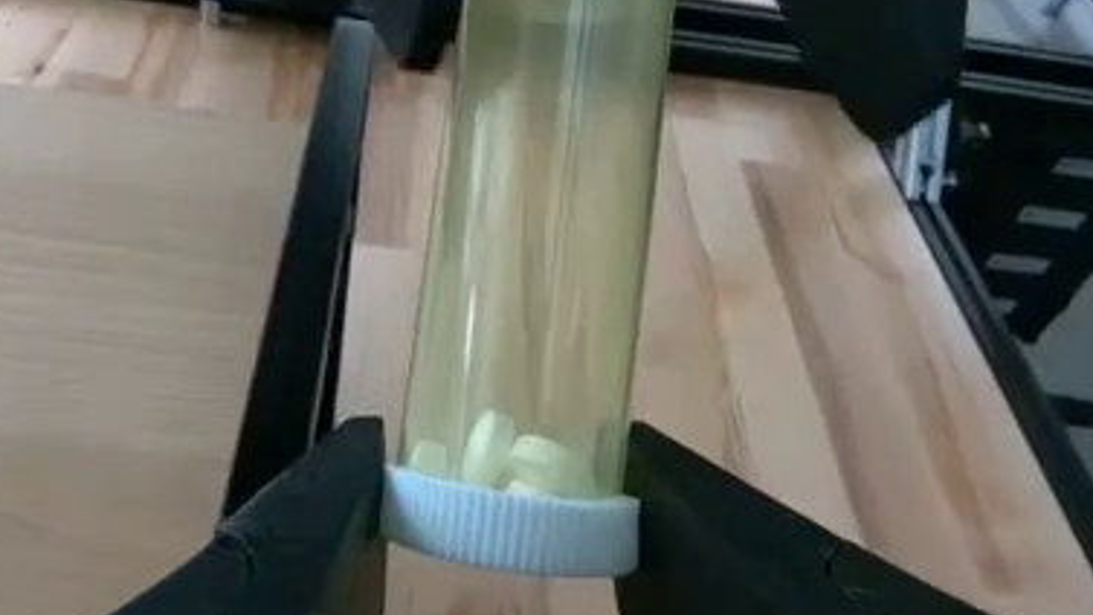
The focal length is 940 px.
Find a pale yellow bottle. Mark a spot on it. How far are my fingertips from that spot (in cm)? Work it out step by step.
Where the fingertips would meet: pixel (513, 467), depth ≈ 11.0 cm
Pale yellow bottle: pixel (508, 500), depth ≈ 8.5 cm
Ahead = object depth − fingertip depth = 8.5 − 11.0 = -2.5 cm
Right of the fingertips ≈ -0.3 cm
Down from the fingertips ≈ -0.1 cm
Total distance = √(ahead² + right² + down²) = √((-2.5)² + (-0.3)² + (-0.1)²) = 2.5 cm
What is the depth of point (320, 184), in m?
0.194
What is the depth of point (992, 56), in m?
0.635
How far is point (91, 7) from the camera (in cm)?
57.4
